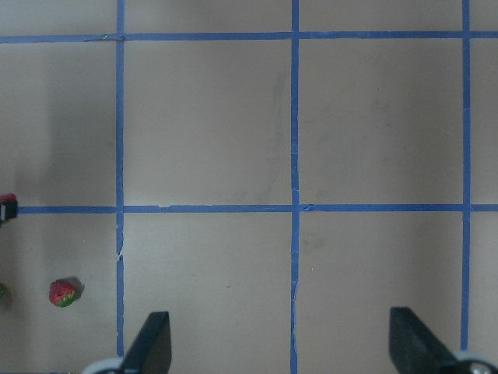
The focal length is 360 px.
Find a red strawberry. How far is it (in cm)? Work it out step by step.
Location: (63, 292)
Edge pixels: (49, 292), (75, 296)
Apparent span = sqrt((75 - 49)^2 + (296 - 292)^2) = 26 px
Actual span: about 3.3 cm
Depth = focal length * actual span / apparent span = 360 * 3.3 / 26 = 45.7 cm
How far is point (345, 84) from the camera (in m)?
0.495
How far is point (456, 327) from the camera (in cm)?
49.9
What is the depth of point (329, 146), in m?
0.497
